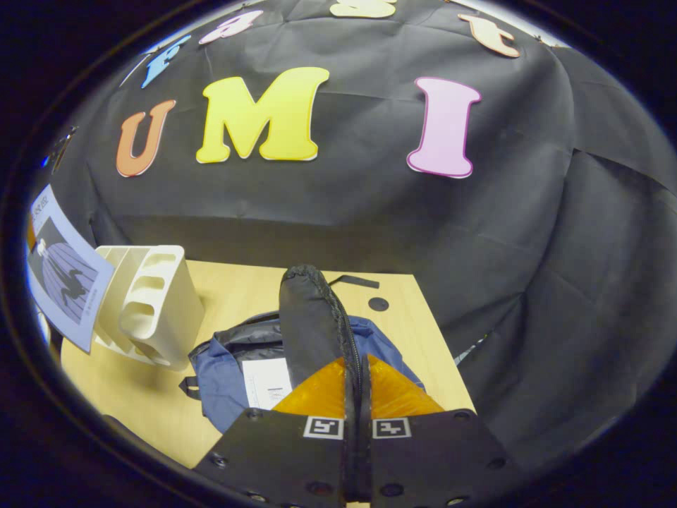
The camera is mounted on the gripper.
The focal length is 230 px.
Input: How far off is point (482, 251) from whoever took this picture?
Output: Around 61.3 centimeters.
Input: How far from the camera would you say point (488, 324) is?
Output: Around 74.5 centimeters.
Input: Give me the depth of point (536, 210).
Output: Around 51.5 centimeters.
